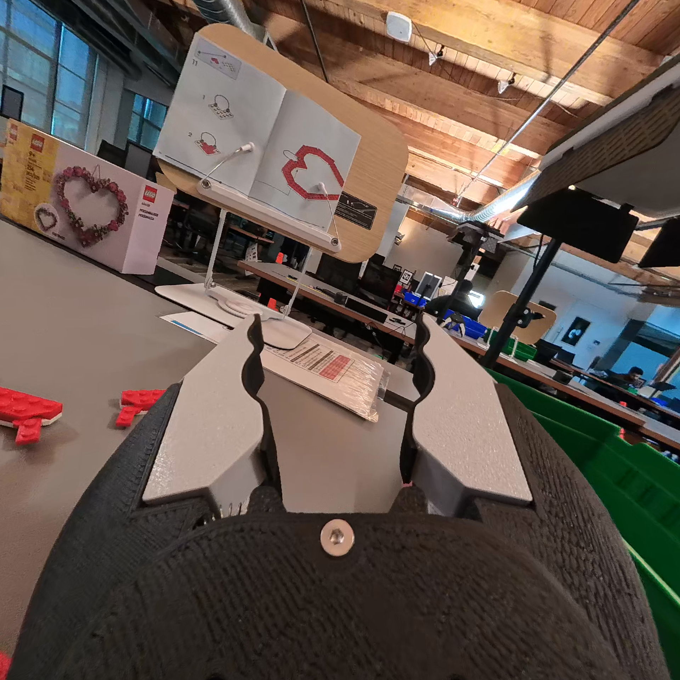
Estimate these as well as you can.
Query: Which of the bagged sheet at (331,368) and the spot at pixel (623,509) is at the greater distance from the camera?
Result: The bagged sheet at (331,368), it's more distant.
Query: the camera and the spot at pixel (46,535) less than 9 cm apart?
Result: no
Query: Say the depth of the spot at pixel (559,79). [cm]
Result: About 256.1 cm from the camera.
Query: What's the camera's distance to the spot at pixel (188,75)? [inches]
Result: Maybe 14.9 in.
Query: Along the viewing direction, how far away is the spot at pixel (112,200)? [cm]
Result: 40.6 cm or so.
